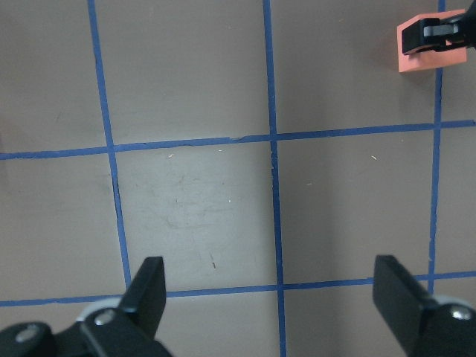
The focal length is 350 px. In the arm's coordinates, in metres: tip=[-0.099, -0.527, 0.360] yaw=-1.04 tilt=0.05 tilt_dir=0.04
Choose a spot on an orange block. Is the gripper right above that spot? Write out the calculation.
Orange block: at (427, 59)
Going straight down, the gripper lands at: (252, 163)
Offset right in the picture ≈ 0.217 m
Offset up in the picture ≈ 0.135 m
Picture right, in the arm's axes = (cos(yaw), sin(yaw)) = (cos(-1.04), sin(-1.04)) = (0.506, -0.862)
Picture up, in the arm's axes = (-sin(yaw), cos(yaw)) = (0.862, 0.506)
Move = offset right · picture right + offset up · picture up = 0.217 · (0.506, -0.862) + 0.135 · (0.862, 0.506) = (0.226, -0.119) m
Target = tip + move = (-0.099, -0.527) + (0.226, -0.119) = (0.127, -0.646) m
Length of the move = √(0.226² + (-0.119)²) = 0.255 m
Lined up (within 0.02 m)? 0.255 ≥ 0.02, so no
